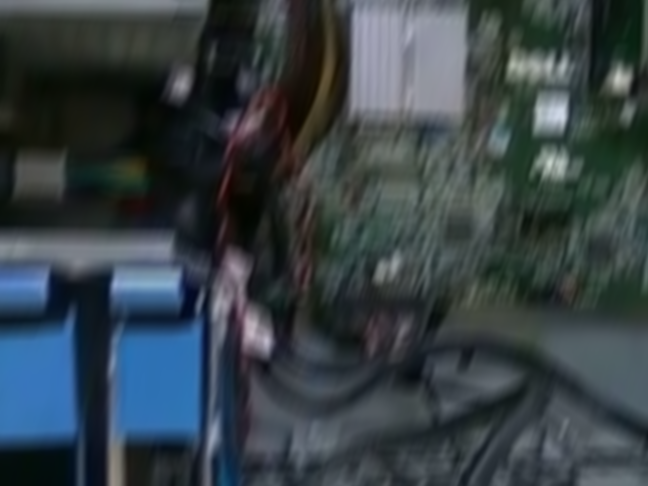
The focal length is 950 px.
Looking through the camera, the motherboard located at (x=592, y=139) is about 38 centimeters away.
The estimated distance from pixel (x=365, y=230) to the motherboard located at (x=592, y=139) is 10 centimeters.
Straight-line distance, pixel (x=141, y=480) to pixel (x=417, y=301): 17 centimeters.
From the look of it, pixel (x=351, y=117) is 36 centimeters from the camera.
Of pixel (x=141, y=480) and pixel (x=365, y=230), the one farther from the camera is pixel (x=365, y=230).
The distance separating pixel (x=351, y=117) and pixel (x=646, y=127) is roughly 12 centimeters.
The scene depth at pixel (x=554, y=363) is 40 centimeters.
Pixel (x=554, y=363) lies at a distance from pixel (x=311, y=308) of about 11 centimeters.
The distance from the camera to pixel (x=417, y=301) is 37 centimeters.
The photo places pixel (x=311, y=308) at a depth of 37 centimeters.
